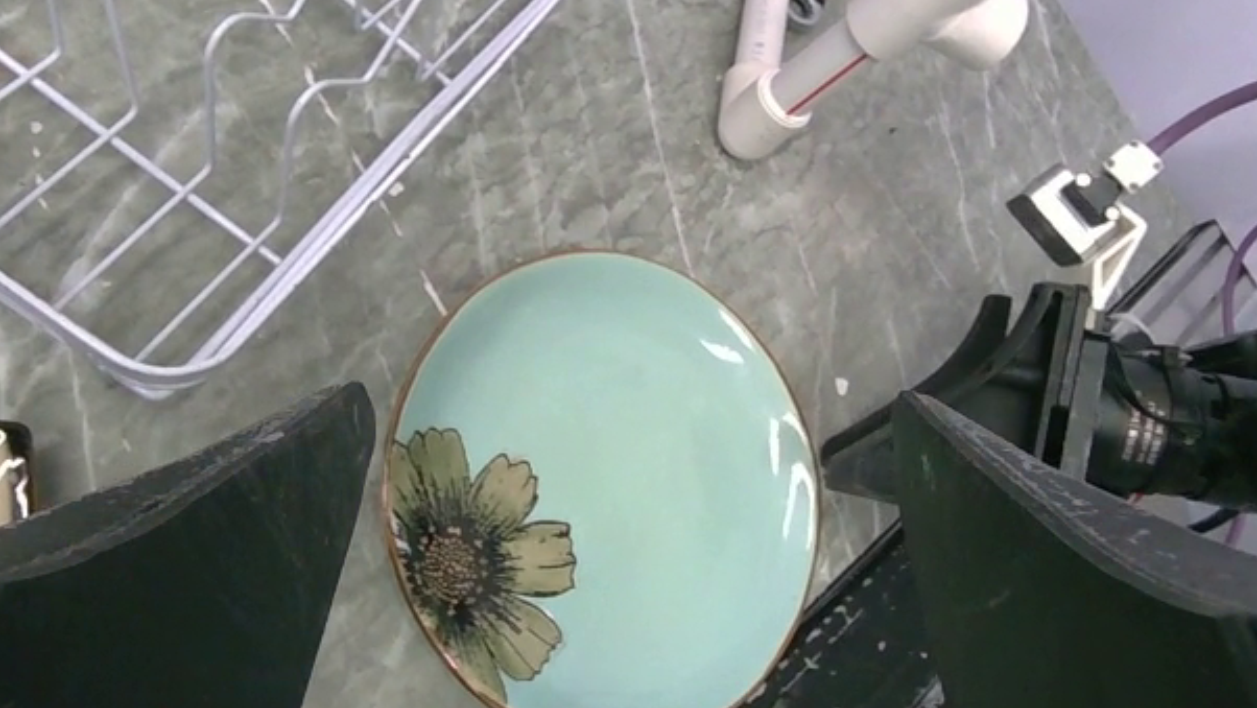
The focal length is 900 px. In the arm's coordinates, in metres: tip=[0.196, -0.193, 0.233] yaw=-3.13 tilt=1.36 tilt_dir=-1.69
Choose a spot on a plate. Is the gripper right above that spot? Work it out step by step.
Plate: pixel (604, 493)
Spot straight below the gripper: (335, 570)
Offset right in the image ≈ 0.105 m
Offset up in the image ≈ 0.041 m
Image right, in the arm's axes = (cos(yaw), sin(yaw)) = (cos(-3.13), sin(-3.13)) = (-1.000, -0.012)
Image up, in the arm's axes = (-sin(yaw), cos(yaw)) = (0.012, -1.000)
Move = offset right × image right + offset up × image up = 0.105 × (-1.000, -0.012) + 0.041 × (0.012, -1.000) = (-0.105, -0.042) m
Target = tip + move = (0.196, -0.193) + (-0.105, -0.042) = (0.091, -0.235) m
Length of the move = √((-0.105)² + (-0.042)²) = 0.113 m
Lined up (within 0.02 m)? 0.113 ≥ 0.02, so no
